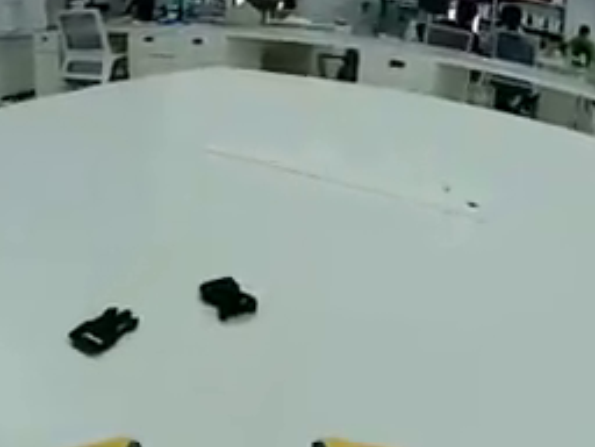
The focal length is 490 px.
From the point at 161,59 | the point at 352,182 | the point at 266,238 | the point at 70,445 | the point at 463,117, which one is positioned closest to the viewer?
the point at 70,445

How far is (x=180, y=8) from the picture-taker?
15.227ft

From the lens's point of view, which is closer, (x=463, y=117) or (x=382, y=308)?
(x=382, y=308)

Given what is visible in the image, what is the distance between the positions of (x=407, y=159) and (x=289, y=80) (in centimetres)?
49.9

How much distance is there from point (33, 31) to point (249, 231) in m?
4.045

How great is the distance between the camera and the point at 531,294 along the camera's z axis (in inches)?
10.74

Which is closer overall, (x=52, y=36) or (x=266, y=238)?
(x=266, y=238)

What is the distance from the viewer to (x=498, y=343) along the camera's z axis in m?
0.229

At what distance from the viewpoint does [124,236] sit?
298 mm

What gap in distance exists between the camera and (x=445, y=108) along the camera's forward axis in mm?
804

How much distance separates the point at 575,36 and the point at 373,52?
347.2 cm

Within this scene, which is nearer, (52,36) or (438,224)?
(438,224)

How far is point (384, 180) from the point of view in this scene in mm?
427

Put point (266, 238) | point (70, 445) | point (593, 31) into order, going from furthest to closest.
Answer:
point (593, 31), point (266, 238), point (70, 445)

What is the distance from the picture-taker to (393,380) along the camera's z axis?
0.201 m

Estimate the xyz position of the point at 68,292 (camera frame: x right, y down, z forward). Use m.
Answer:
(-0.120, 0.036, 0.236)

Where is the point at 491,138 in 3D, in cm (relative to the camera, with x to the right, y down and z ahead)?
(26.8, -11.6, 62.8)

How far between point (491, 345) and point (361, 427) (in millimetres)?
90

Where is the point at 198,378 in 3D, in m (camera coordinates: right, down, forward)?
(-0.040, 0.064, 0.192)

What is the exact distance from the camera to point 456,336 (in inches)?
9.16

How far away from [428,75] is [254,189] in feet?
7.099

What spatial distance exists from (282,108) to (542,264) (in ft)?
1.486

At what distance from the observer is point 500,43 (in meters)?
3.582
